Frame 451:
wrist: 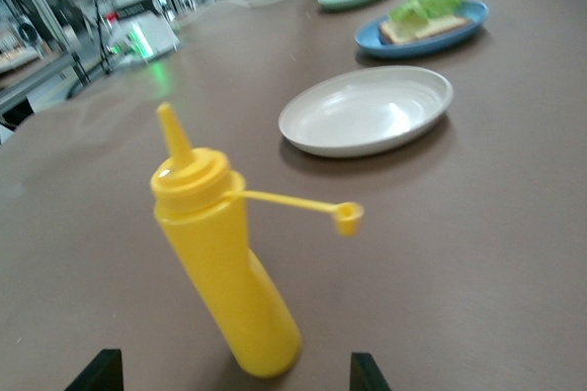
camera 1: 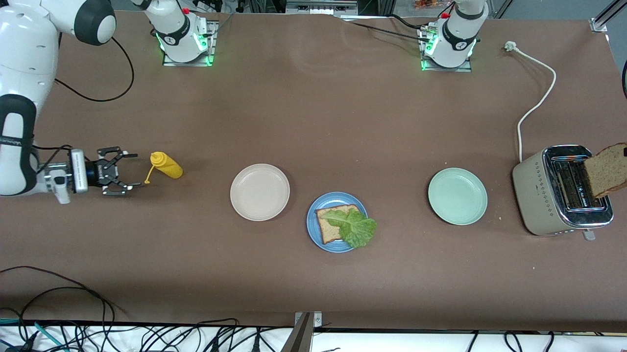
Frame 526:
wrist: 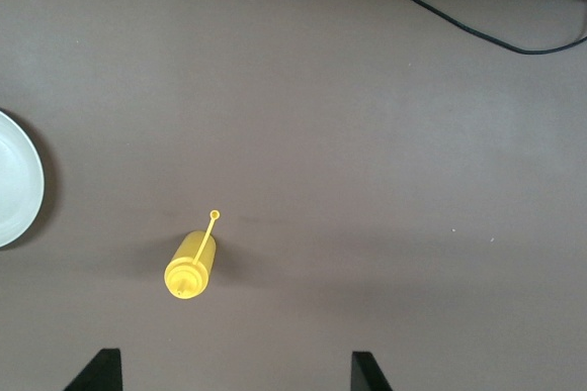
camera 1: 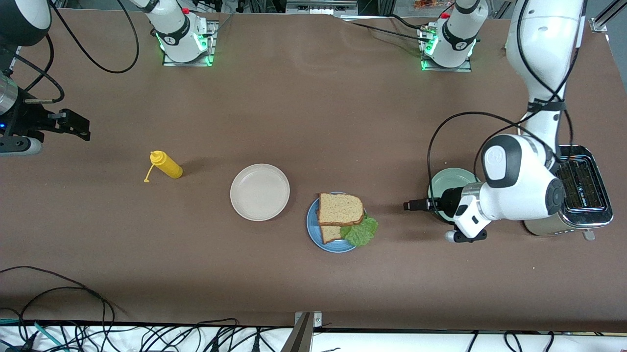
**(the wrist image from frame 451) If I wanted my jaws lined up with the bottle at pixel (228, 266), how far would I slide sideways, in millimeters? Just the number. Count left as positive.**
8

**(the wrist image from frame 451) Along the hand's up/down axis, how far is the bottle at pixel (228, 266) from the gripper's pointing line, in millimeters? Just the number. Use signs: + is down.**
-31

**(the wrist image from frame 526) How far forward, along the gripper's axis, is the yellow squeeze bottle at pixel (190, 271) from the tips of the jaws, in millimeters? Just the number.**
250

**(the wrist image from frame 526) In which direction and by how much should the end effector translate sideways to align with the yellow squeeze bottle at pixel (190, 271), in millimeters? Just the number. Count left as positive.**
66

